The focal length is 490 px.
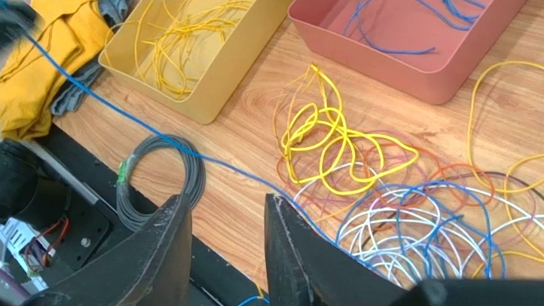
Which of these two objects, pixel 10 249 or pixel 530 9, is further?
pixel 10 249

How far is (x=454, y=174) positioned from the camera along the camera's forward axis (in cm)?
43.9

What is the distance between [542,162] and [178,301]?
1.280 ft

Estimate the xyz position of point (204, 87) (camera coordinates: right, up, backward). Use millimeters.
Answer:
(-76, 73, -535)

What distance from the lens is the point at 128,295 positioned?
2.91 inches

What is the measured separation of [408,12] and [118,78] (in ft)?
1.291

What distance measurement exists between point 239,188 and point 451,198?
20.8cm

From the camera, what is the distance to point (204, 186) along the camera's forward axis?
1.767 ft

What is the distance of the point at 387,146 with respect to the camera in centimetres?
47.5

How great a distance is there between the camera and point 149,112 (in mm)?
622

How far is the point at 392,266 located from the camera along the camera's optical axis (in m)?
0.421

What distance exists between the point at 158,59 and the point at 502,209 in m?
0.454

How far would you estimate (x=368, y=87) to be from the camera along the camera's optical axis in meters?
0.511

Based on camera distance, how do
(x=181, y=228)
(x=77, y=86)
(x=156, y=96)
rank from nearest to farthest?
(x=181, y=228) → (x=156, y=96) → (x=77, y=86)

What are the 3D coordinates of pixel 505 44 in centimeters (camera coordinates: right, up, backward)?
(21.7, 10.1, -47.4)

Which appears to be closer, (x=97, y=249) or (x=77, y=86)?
(x=97, y=249)

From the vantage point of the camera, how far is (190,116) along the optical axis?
1.857 feet

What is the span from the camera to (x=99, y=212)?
577 mm

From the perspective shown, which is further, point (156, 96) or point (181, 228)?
point (156, 96)

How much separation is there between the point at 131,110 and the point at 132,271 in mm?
584

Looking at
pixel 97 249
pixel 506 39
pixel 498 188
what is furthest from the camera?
pixel 97 249

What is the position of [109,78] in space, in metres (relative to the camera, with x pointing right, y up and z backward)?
(-0.236, 0.109, -0.686)

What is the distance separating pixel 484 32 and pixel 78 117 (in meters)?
0.524
